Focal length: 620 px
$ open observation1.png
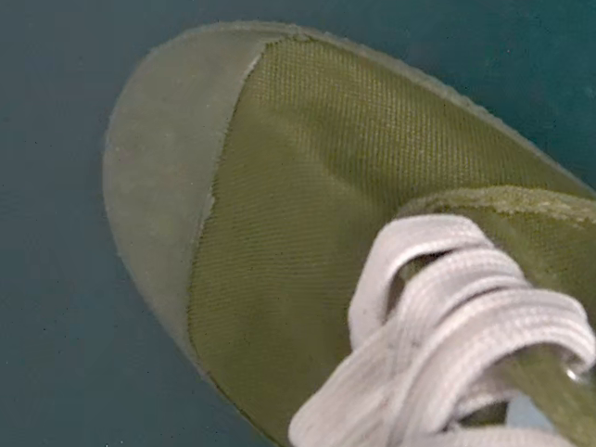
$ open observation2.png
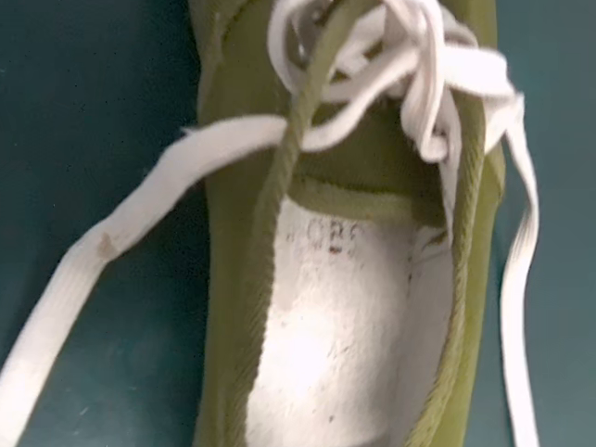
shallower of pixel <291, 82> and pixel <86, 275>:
pixel <291, 82>
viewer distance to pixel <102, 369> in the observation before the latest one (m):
0.228
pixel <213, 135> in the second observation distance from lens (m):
0.141
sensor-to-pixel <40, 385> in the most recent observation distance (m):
0.177
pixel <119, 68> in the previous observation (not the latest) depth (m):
0.216
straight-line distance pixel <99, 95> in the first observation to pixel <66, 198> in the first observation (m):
0.034
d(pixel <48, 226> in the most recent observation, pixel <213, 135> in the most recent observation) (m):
0.064
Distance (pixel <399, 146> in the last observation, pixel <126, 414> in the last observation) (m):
0.102
